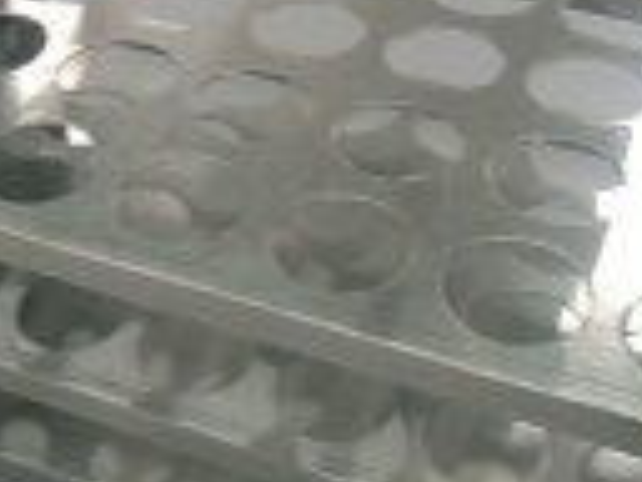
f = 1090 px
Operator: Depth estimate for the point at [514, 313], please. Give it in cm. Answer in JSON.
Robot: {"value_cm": 13.9}
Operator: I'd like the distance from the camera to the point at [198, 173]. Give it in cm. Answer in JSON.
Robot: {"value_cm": 15.5}
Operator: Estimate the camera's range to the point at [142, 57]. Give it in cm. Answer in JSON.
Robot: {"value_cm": 17.7}
